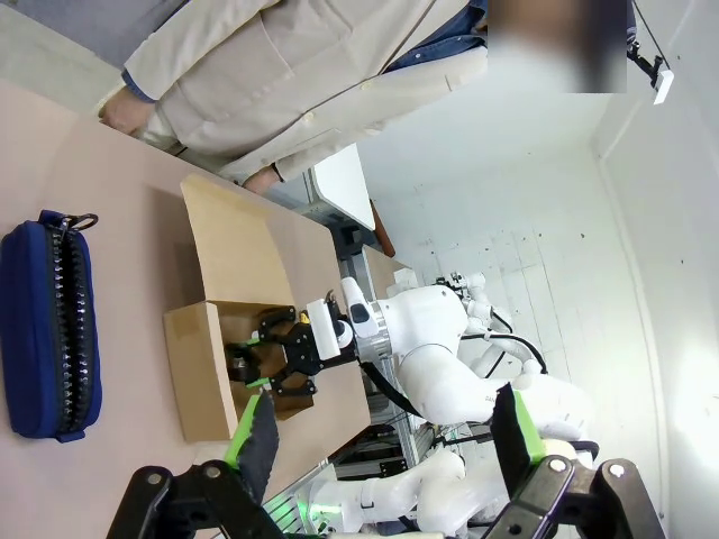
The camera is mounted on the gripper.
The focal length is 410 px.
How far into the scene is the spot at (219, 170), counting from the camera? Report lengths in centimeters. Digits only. 77.4
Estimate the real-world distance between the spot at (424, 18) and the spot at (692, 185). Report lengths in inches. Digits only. 83.7
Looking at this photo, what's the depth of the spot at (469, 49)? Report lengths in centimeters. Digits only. 60.1
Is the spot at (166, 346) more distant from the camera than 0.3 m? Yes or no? yes
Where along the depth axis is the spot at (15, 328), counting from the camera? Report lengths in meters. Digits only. 0.251
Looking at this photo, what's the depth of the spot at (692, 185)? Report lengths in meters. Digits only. 1.695
